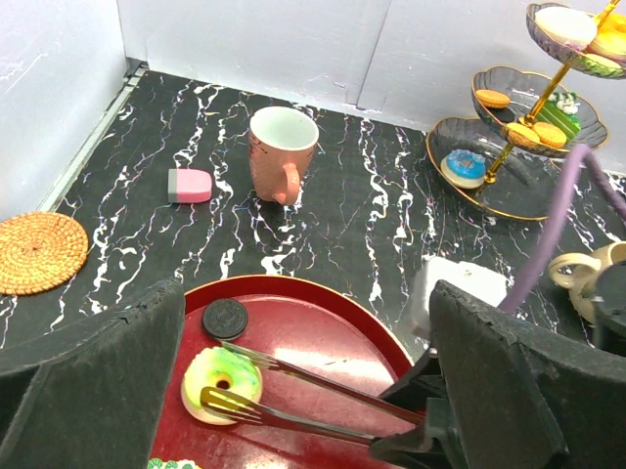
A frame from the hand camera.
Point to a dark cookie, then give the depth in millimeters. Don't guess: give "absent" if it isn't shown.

[224, 317], 423 millimetres

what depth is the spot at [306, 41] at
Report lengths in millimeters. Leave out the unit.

669

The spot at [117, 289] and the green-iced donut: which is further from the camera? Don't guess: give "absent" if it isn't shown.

spot at [117, 289]

